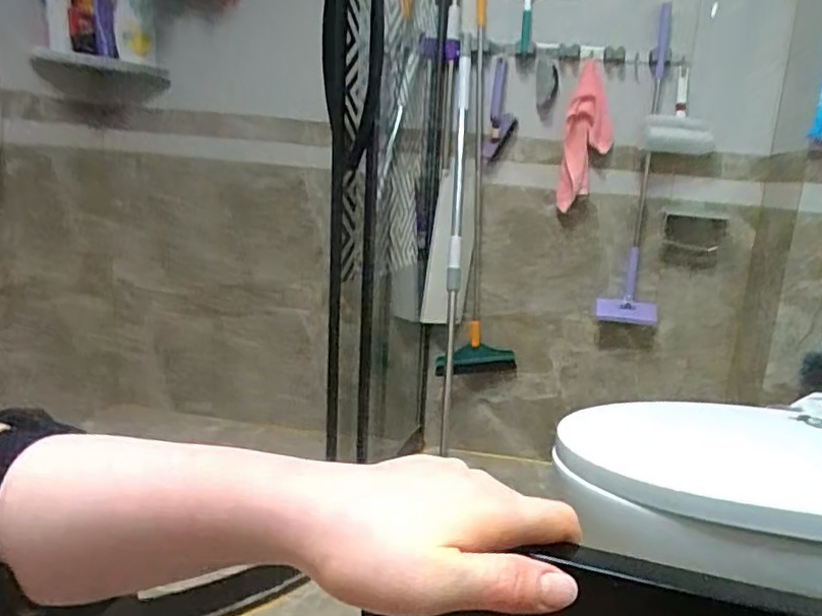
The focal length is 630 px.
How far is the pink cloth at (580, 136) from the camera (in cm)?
145.2
